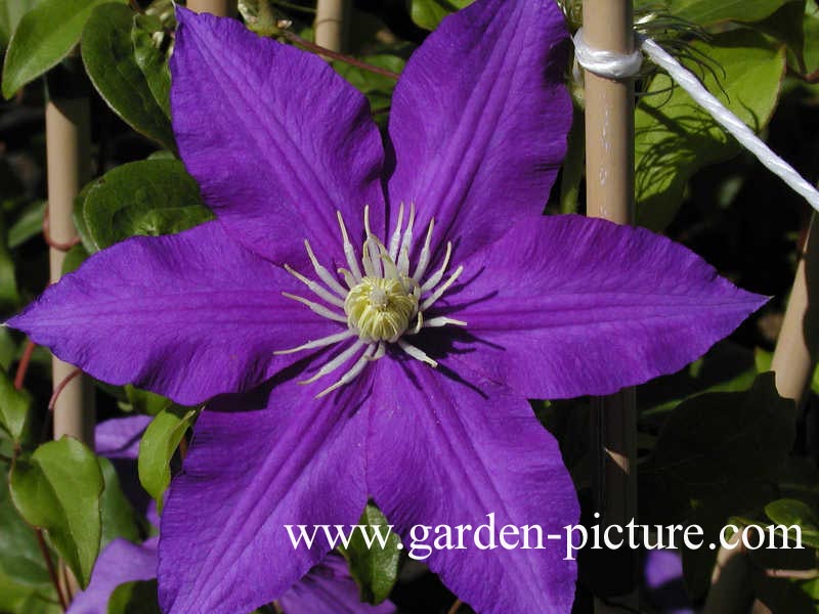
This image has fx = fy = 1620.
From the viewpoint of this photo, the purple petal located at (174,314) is 31.6 cm away.
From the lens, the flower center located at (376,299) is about 31.4 cm away.
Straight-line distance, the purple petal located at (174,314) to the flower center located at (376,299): 4.0 cm.
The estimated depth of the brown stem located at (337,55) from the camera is 36.8 cm.
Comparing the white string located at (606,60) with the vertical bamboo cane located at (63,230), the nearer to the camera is the white string.
